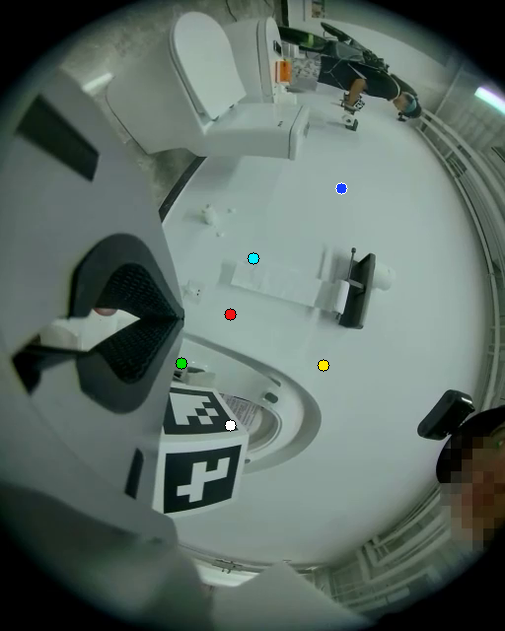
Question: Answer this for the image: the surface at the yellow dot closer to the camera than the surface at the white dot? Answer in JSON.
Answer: {"estimate": false}

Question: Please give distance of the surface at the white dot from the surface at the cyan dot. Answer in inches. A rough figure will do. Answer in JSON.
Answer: {"estimate_in": 23}

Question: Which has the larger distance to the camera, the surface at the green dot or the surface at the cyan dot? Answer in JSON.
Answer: {"estimate": "surface at the cyan dot"}

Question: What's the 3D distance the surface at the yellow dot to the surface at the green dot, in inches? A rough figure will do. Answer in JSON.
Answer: {"estimate_in": 19}

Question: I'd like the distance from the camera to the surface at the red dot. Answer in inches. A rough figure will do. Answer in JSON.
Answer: {"estimate_in": 22}

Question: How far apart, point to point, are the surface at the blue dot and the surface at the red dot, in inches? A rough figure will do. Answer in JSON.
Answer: {"estimate_in": 34}

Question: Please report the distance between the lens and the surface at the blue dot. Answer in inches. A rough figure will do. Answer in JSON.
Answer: {"estimate_in": 23}

